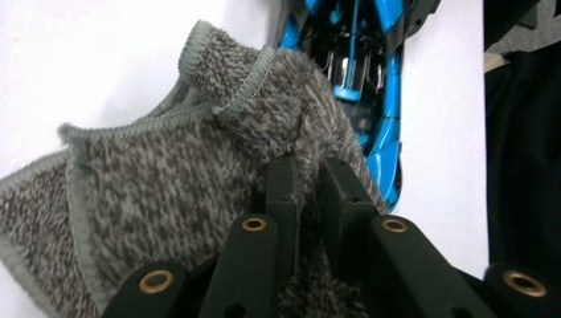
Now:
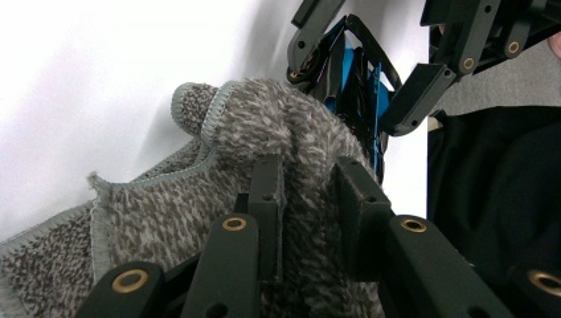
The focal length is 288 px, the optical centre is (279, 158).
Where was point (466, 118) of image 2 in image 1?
[540, 52]
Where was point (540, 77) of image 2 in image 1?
out of view
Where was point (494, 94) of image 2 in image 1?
out of view
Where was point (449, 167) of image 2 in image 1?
[518, 103]
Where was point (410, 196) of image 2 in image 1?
[465, 118]
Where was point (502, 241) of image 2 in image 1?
out of view
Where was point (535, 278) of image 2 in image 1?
on the gripper
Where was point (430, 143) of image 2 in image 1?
[493, 81]
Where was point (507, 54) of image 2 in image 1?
moved
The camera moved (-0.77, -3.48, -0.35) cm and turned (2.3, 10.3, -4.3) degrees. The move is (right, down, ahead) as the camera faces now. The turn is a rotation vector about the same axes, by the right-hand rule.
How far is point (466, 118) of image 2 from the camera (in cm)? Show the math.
Same point in image 1: (540, 52)
Lens distortion: small
Corrected for the turn = (540, 52) rotated by (-2.3, -10.3, 4.3) degrees = (461, 93)
Shift in y = 93 - 118 = -25 px
Pixels from centre = 93 - 158 = -65 px
Depth = (focal length * move down - pixels from centre * move ahead) / shift = (288 * (-3.48) - (-65) * (-0.35)) / (-25) = (-1002.24 - 22.75) / (-25) = -1024.99 / (-25) = 41.0 cm
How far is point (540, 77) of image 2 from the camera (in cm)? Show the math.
Same point in image 1: out of view, so can't triangulate
Depth by eye ~ 149.9 cm
